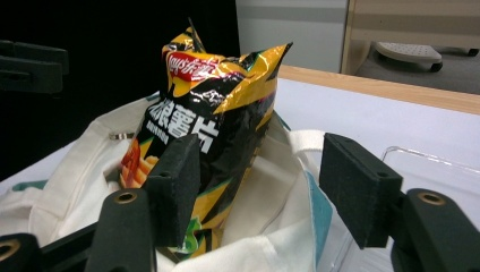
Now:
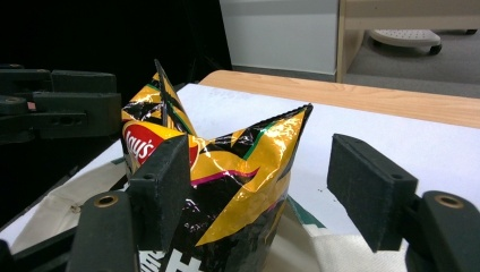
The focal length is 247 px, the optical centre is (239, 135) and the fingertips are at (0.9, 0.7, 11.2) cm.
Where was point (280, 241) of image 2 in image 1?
[263, 162]
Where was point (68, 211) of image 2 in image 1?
[106, 137]
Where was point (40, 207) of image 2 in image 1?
[88, 129]
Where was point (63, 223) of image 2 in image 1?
[102, 146]
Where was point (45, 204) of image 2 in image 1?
[92, 127]
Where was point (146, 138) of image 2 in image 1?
[184, 57]
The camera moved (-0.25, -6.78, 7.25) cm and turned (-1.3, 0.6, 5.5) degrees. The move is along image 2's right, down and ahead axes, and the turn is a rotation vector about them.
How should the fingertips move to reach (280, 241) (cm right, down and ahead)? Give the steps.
Match in image 1: (263, 162)
Lens distortion: small
Without the rotation = (263, 162) rotated by (1.3, -0.6, -5.5) degrees = (263, 154)
Disparity in y = 154 - 241 = -87 px
Pixels from centre = 154 - 135 = 19 px
Depth = (focal length * move down - pixels from centre * move ahead) / disparity = (247 * (-6.78) - 19 * 7.25) / (-87) = (-1674.66 - 137.75) / (-87) = -1812.41 / (-87) = 20.8 cm
Right of the camera = (x - centre x) * depth / focal length = (280 - 239) * 20.8 / 247 = 3.5 cm
Down from the camera = (y - centre y) * depth / focal length = (241 - 135) * 20.8 / 247 = 8.9 cm
Offset = (right, down, depth) - fingertips = (3.5, 8.9, 20.8) - (0.9, 0.7, 11.2) = (2.6, 8.2, 9.6) cm
Would closing now pinch that exact spot? no
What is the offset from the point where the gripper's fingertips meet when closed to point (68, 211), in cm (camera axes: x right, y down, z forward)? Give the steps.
Match in image 1: (106, 137)
Lens distortion: small
Without the rotation = (106, 137) rotated by (1.3, -0.6, -5.5) degrees = (103, 144)
Disparity in y = 144 - 211 = -67 px
Pixels from centre = 144 - 135 = 9 px
Depth = (focal length * move down - pixels from centre * move ahead) / disparity = (247 * (-6.78) - 9 * 7.25) / (-67) = (-1674.66 - 65.25) / (-67) = -1739.91 / (-67) = 26.0 cm
Right of the camera: about -18.2 cm
Down from the camera: about 8.0 cm
Offset = (right, down, depth) - fingertips = (-18.2, 8.0, 26.0) - (0.9, 0.7, 11.2) = (-19.1, 7.3, 14.8) cm
Would closing now pinch that exact spot? no
